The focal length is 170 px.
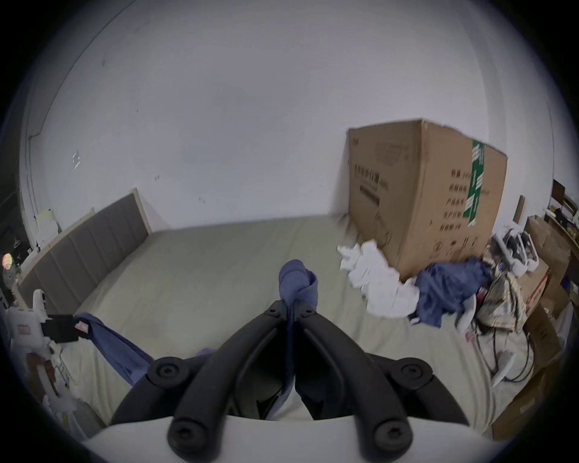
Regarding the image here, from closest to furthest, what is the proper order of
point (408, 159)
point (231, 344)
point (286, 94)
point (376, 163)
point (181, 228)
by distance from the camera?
point (231, 344) → point (408, 159) → point (376, 163) → point (286, 94) → point (181, 228)

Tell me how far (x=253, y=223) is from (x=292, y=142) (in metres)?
0.52

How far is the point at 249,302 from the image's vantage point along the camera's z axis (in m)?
0.50

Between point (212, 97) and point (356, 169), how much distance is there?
89.4cm

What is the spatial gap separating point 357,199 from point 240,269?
2.133 ft

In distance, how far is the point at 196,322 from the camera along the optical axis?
0.43 m

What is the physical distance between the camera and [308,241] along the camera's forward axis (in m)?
0.78

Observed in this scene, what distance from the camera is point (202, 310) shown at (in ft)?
1.54

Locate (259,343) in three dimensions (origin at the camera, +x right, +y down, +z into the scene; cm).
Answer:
(-1.3, 4.9, 6.5)

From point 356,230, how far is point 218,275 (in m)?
0.68

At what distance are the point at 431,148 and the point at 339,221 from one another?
2.193ft

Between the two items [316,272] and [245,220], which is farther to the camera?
[245,220]

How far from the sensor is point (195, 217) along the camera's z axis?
1.08 meters

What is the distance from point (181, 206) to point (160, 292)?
69.6 cm

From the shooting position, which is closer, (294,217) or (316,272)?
(316,272)

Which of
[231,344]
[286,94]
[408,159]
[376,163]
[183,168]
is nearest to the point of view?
[231,344]

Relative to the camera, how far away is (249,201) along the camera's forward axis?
1.02m

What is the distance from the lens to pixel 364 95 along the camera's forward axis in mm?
686

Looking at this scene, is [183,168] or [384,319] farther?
[183,168]

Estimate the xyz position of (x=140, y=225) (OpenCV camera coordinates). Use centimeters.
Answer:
(-114.6, -4.8, 99.5)

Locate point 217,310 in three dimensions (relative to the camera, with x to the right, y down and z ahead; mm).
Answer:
(-224, 246, 471)

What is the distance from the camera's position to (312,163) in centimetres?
90.4

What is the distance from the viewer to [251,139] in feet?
2.77
